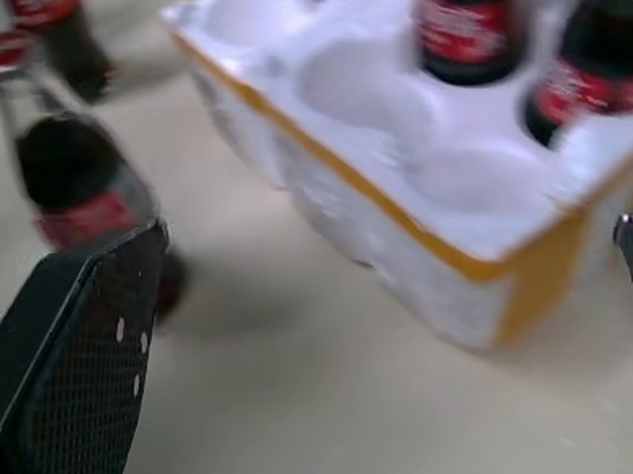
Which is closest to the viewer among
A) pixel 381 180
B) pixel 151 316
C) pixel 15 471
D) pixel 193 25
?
pixel 15 471

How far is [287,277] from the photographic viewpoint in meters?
0.374

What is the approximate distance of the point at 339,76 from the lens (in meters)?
0.344

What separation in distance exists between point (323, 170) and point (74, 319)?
0.828 feet

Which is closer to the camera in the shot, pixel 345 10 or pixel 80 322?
pixel 80 322

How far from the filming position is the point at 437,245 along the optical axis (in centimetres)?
26.3

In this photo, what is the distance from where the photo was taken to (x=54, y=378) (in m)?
0.062

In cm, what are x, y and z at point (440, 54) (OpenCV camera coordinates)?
(6.5, -9.6, 33.4)

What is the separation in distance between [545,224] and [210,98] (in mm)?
212

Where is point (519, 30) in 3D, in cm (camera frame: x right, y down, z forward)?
(10.3, -10.6, 32.5)

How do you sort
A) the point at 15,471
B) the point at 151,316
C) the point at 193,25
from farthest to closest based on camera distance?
the point at 193,25
the point at 151,316
the point at 15,471

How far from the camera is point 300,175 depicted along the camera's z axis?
1.121ft

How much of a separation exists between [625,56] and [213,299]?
241 mm

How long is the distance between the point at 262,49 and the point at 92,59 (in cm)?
19.6

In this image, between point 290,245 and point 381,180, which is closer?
point 381,180

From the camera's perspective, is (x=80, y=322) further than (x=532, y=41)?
No

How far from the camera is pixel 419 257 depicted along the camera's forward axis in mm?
290

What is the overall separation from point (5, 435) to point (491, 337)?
282mm

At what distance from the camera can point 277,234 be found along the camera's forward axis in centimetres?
39.2

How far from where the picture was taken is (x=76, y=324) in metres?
0.067

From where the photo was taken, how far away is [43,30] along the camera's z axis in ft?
1.421

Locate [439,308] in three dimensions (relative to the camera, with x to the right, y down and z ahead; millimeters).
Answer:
(59, 34, 314)

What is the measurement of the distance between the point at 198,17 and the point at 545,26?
0.620 feet
